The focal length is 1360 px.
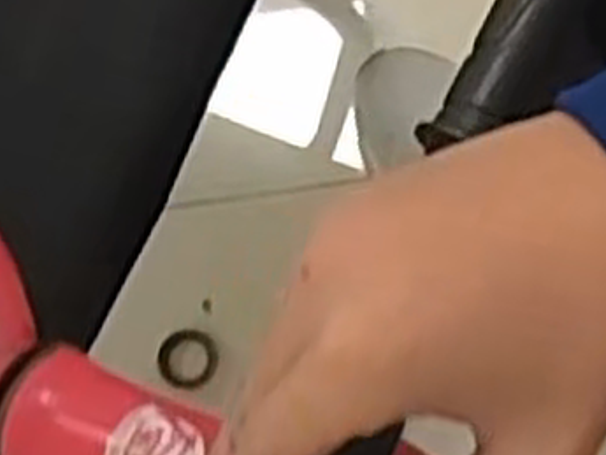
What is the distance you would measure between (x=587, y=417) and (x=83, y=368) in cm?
19.8

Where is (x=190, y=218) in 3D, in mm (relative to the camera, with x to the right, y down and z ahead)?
(-84, -7, 1031)

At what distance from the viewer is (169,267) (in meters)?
1.02

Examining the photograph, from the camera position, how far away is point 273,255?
1.01m

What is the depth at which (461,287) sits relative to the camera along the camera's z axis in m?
0.30

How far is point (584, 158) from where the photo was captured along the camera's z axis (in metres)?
0.31

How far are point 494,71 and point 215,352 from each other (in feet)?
2.05

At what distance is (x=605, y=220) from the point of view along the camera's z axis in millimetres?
305

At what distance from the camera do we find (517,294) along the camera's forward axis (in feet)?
1.00

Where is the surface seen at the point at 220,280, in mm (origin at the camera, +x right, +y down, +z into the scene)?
(-61, 38, 1012)

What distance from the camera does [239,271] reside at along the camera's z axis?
101.1cm

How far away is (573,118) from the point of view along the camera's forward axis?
1.072 ft

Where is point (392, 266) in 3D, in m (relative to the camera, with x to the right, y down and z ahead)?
(0.020, 0.008, 0.305)

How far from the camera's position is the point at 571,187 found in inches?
12.19
